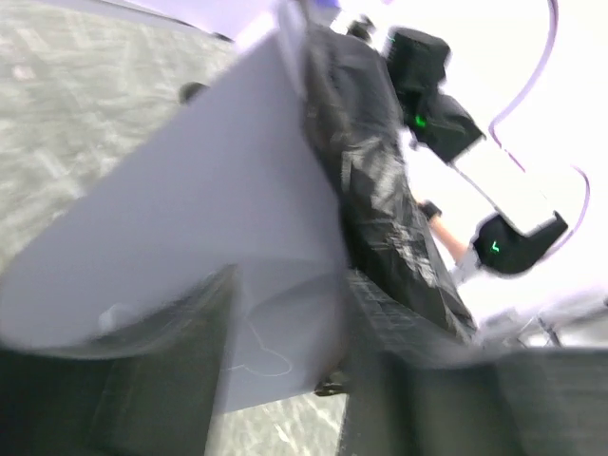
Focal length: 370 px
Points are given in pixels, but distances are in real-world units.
- Calculate the distance from the point at column 463, row 284 to the point at column 607, row 145.
- Approx. 500 mm.
- Tell me the distance from the camera to the point at column 158, row 385.
- Approx. 70 mm.
- closer to camera: the point at column 463, row 284 or the point at column 607, row 145?
- The point at column 463, row 284.
- Distance of the point at column 25, row 127 from camera < 780 mm? (Y/N)
- Y.
- Along the optical axis, what's the offset from the point at column 166, row 425 to the point at column 406, row 85?
- Approx. 341 mm.
- I'd like to know the distance between the point at column 158, row 385 and the point at column 166, row 425.
- Approx. 12 mm.
- Find the depth of the point at column 68, row 39.
- Approx. 445 mm.
